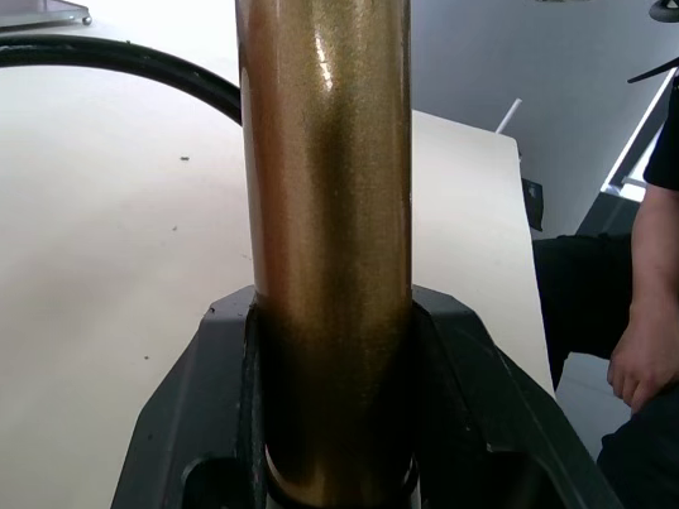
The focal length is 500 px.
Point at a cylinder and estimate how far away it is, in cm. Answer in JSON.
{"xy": [323, 9], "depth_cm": 6.7}
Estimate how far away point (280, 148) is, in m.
0.072
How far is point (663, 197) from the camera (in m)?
0.759
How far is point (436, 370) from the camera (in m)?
0.067
